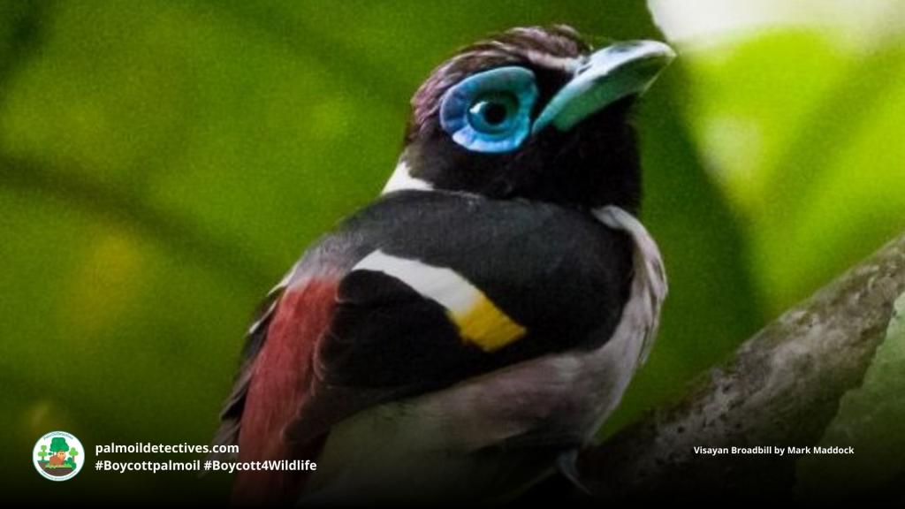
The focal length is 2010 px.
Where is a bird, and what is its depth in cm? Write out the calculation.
Position in the image: (467, 289)
Opposite edges: (311, 503), (644, 42)
Size in the image = √((644 − 311)² + (503 − 42)²) = 569 px
Real size ≈ 7.9 cm
Distance from the camera = focal length × real size / size in the image = 2010 × 7.9 / 569 = 27.9 cm
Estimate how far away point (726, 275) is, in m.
0.301
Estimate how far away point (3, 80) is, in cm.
30.0
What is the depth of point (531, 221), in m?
0.281
